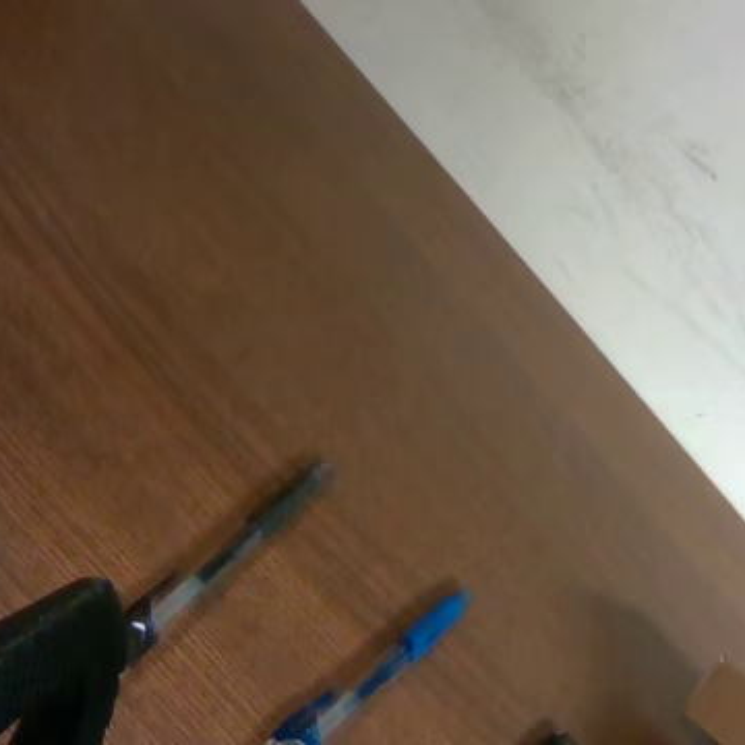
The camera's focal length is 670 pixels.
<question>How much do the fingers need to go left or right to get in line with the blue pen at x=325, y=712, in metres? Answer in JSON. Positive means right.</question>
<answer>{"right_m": -0.046}</answer>
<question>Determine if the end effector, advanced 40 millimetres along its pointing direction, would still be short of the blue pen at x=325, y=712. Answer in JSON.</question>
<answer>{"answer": true}</answer>
